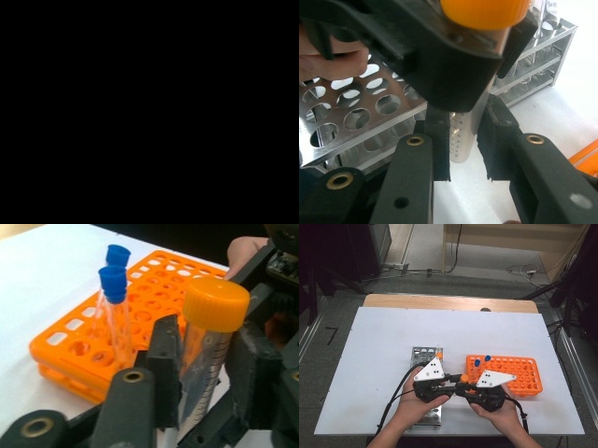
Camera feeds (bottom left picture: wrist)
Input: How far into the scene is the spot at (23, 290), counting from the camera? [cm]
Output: 35.2 centimeters
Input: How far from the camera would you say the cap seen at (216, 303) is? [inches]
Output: 3.1 inches
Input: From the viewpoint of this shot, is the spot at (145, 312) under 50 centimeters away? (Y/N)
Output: Y
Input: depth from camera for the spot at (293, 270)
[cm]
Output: 12.4 centimeters
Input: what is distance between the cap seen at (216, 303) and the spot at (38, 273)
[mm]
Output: 364 millimeters
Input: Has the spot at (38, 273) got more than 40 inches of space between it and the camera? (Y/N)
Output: N
